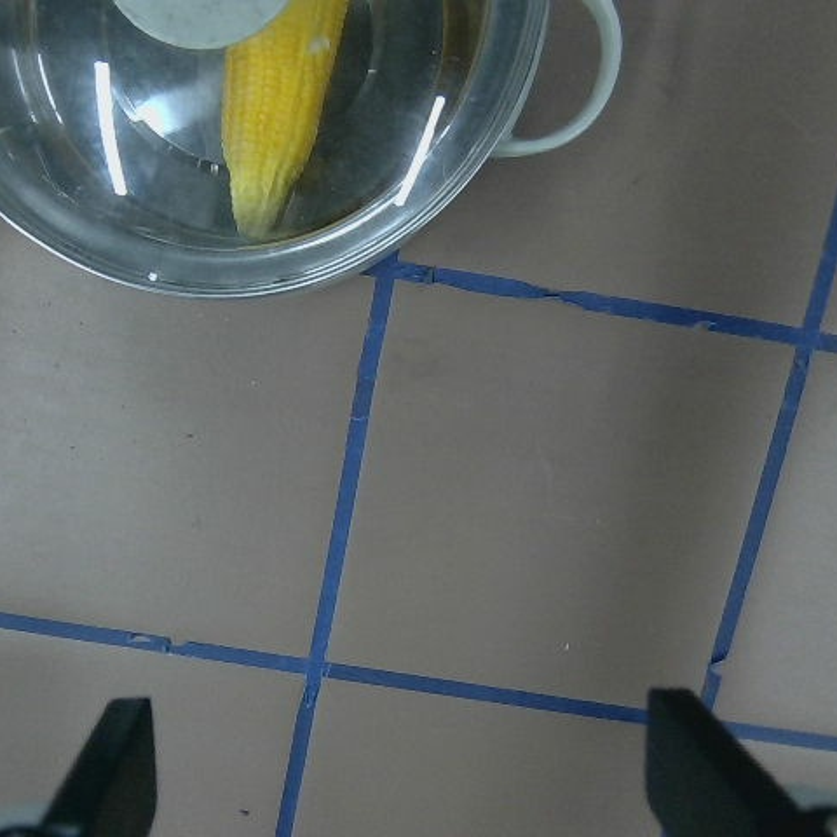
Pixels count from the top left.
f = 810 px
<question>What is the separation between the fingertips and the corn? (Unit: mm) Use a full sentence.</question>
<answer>The Euclidean distance from the gripper fingertips to the corn is 264 mm.</answer>
